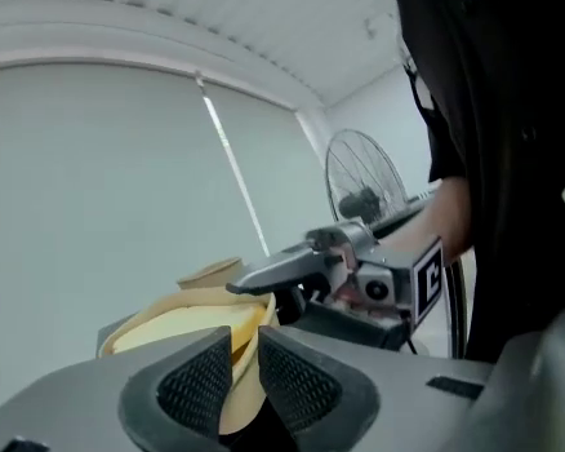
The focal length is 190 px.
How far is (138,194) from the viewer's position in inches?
30.86

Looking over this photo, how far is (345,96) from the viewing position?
10.184ft

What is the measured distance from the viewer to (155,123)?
944 mm

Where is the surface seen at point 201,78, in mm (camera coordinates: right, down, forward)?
(-640, -1291, 1347)

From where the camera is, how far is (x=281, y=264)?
0.554 feet

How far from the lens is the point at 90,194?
595mm

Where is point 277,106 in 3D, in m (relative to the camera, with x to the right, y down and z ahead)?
(-0.015, -1.539, 2.307)

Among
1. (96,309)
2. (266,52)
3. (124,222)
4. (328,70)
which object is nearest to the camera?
(96,309)

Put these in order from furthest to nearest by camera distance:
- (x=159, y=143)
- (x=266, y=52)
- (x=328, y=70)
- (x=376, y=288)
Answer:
(x=328, y=70)
(x=266, y=52)
(x=159, y=143)
(x=376, y=288)

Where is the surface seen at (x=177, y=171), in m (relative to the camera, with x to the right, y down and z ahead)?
(-0.599, -0.326, 0.998)

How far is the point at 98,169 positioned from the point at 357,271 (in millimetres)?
1066

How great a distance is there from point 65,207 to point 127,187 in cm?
30.3

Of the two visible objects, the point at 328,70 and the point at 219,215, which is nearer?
the point at 219,215

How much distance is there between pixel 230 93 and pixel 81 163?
149.9cm

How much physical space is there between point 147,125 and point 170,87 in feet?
1.55

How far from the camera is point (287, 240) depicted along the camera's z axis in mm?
1675

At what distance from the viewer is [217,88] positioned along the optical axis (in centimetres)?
149.2

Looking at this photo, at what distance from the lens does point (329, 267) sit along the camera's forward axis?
0.630 feet

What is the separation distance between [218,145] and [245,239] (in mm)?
726

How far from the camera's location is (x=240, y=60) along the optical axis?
1.54 metres

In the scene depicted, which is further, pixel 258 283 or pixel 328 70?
pixel 328 70

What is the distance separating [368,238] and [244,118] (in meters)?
1.85

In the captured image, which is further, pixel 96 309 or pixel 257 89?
pixel 257 89
